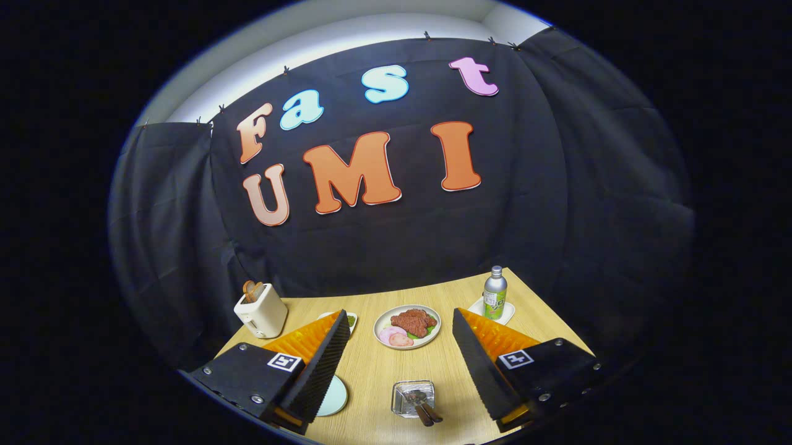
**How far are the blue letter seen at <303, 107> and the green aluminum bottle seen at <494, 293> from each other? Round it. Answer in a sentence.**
It's about 1.05m.

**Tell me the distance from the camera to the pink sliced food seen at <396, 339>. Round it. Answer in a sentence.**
It's 0.48m away.

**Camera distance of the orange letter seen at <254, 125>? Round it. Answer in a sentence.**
I'd estimate 0.67m.

